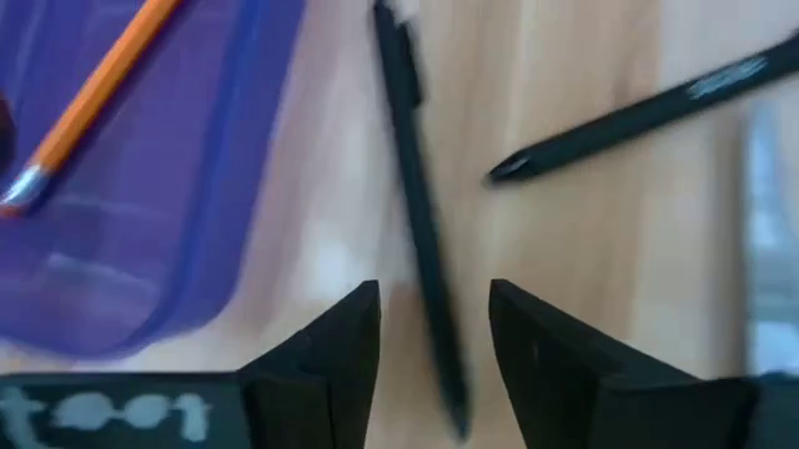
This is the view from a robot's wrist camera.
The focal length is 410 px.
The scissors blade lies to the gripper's right.
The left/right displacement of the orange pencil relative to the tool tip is 13 centimetres left.
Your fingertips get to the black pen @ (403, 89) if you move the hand 1 centimetre left, 5 centimetres up and 4 centimetres forward.
